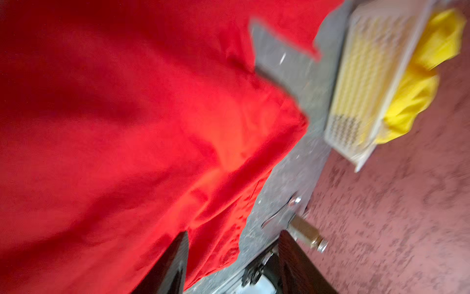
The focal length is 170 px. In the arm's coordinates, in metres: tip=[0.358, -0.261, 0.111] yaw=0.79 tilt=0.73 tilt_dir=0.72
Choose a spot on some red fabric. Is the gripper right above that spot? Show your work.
Red fabric: at (147, 134)
Going straight down, the gripper lands at: (169, 171)
Error right in the picture ~ -0.010 m
Error up in the picture ~ 0.037 m
Picture right, in the arm's axes = (cos(yaw), sin(yaw)) = (cos(0.79), sin(0.79)) = (0.704, 0.710)
Picture up, in the arm's axes = (-sin(yaw), cos(yaw)) = (-0.710, 0.704)
Move = error right * picture right + error up * picture up = -0.010 * (0.704, 0.710) + 0.037 * (-0.710, 0.704) = (-0.033, 0.019) m
Goal = tip + move = (0.358, -0.261) + (-0.033, 0.019) = (0.325, -0.242) m
Distance to move = sqrt((-0.033)**2 + 0.019**2) = 0.038 m
Lined up (within 0.02 m)? 0.038 >= 0.02, so no
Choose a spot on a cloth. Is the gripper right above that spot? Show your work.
Cloth: at (420, 77)
Going straight down, the gripper lands at: (169, 171)
Error right in the picture ~ 0.357 m
Error up in the picture ~ 0.054 m
Picture right, in the arm's axes = (cos(yaw), sin(yaw)) = (cos(0.79), sin(0.79)) = (0.704, 0.710)
Picture up, in the arm's axes = (-sin(yaw), cos(yaw)) = (-0.710, 0.704)
Move = error right * picture right + error up * picture up = 0.357 * (0.704, 0.710) + 0.054 * (-0.710, 0.704) = (0.213, 0.291) m
Goal = tip + move = (0.358, -0.261) + (0.213, 0.291) = (0.571, 0.030) m
Distance to move = sqrt(0.213**2 + 0.291**2) = 0.361 m
Lined up (within 0.02 m)? 0.361 >= 0.02, so no
